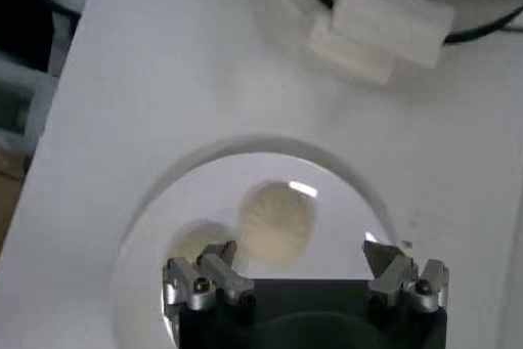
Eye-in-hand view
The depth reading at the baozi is 0.392 m.
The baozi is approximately 0.086 m in width.
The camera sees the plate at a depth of 0.359 m.
